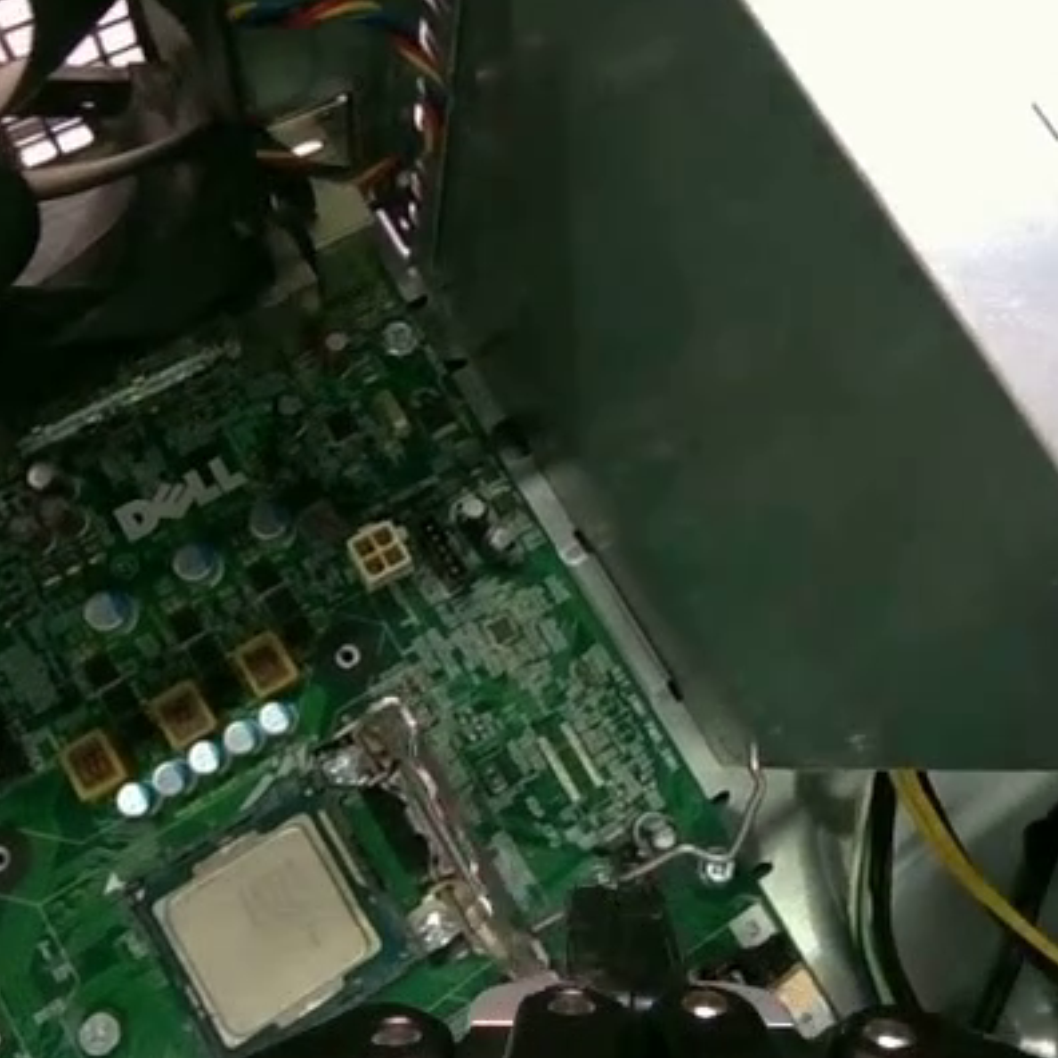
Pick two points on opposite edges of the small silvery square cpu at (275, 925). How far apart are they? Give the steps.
Real size ~ 3.4 cm
Endpoints: (182, 971), (353, 888)
Size in the image = sqrt((353 - 182)**2 + (971 - 888)**2) = 190 px
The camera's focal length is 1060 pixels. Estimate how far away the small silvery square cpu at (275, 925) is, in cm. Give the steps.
Depth = focal length * real size / size in the image = 1060 * 3.4 / 190 = 19.0 cm
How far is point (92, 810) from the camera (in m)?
0.203
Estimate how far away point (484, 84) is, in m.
0.162
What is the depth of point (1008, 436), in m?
0.098
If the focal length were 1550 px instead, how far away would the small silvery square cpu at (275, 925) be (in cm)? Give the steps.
Depth = focal length * real size / size in the image = 1550 * 3.4 / 190 = 27.7 cm
